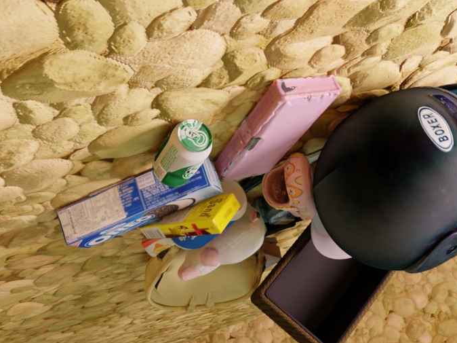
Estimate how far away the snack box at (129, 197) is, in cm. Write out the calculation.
Endpoints: (62, 231), (214, 168)
Actual span: about 23.1 cm
Apparent span = sqrt((214 - 62)^2 + (231 - 168)^2) = 165 px
Focal length: about 620 px
Distance from the camera = focal length * actual span / apparent span = 620 * 23.1 / 165 = 86.8 cm
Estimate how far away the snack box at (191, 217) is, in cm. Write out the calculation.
Endpoints: (147, 238), (237, 200)
Actual span: about 14.1 cm
Apparent span = sqrt((237 - 147)^2 + (238 - 200)^2) = 98 px
Distance from the camera = focal length * actual span / apparent span = 620 * 14.1 / 98 = 89.2 cm
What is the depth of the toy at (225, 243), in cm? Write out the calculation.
Endpoints: (181, 279), (263, 220)
Actual span: about 17.7 cm
Apparent span = sqrt((263 - 181)^2 + (279 - 220)^2) = 101 px
Distance from the camera = focal length * actual span / apparent span = 620 * 17.7 / 101 = 108.7 cm
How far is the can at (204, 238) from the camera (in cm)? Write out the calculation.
Endpoints: (240, 185), (184, 249)
Actual span: about 13.6 cm
Apparent span = sqrt((240 - 184)^2 + (249 - 185)^2) = 85 px
Distance from the camera = focal length * actual span / apparent span = 620 * 13.6 / 85 = 99.2 cm
